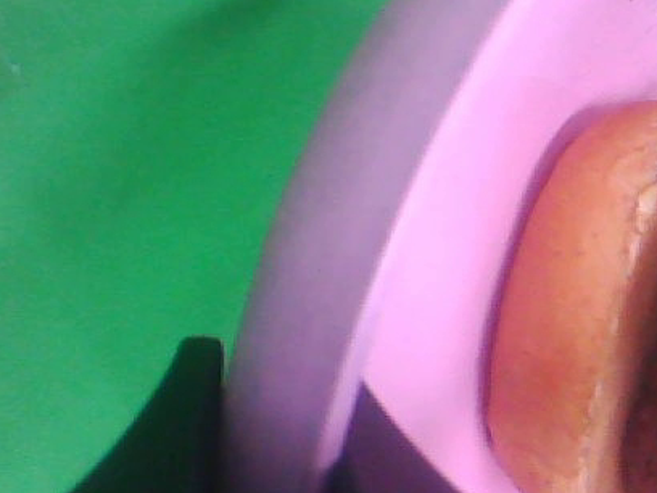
**Question:** Roughly how far is the surface at (x=161, y=269) from the burger at pixel (x=595, y=331) in the actual scene? Answer not visible if you can't see it.
**Answer:** Approximately 14.4 centimetres.

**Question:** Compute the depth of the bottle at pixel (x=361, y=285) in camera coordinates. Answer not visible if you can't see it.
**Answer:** not visible

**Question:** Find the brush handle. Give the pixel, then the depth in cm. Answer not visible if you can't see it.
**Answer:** not visible

